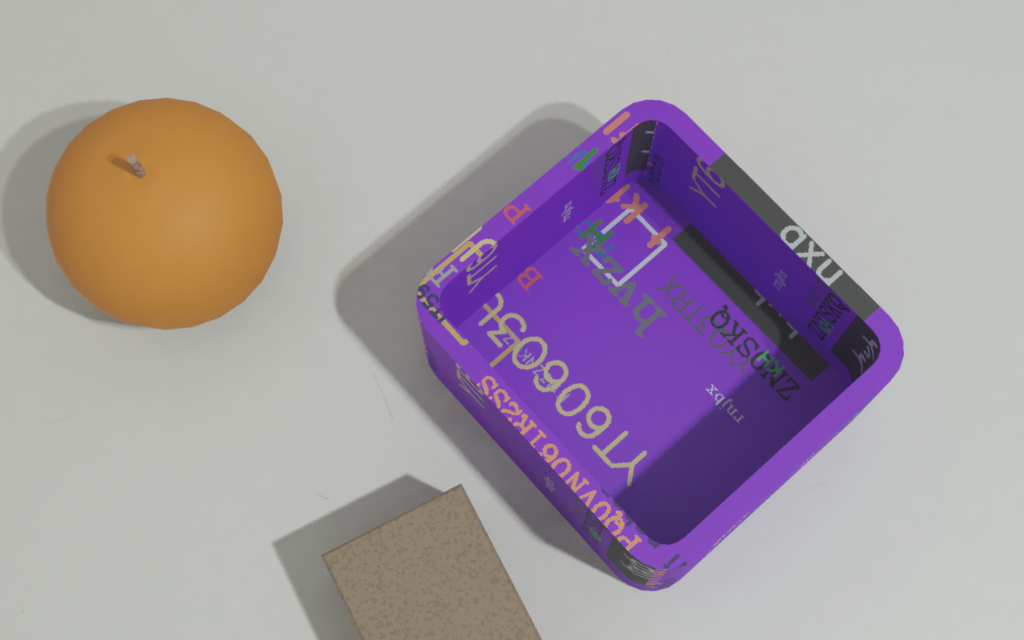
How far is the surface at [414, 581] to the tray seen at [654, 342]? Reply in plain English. I get 0.101 m.
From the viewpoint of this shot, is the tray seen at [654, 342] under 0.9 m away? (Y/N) Y
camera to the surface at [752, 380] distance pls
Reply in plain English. I'd say 0.429 m.
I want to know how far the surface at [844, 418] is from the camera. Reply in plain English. Its depth is about 0.382 m.
